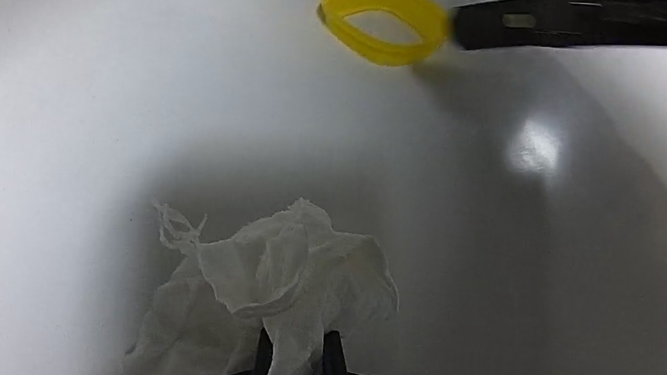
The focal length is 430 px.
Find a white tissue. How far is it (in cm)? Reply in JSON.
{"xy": [289, 276], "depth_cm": 11.3}
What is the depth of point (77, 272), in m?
0.142
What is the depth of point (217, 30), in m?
0.223
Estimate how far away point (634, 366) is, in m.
0.146
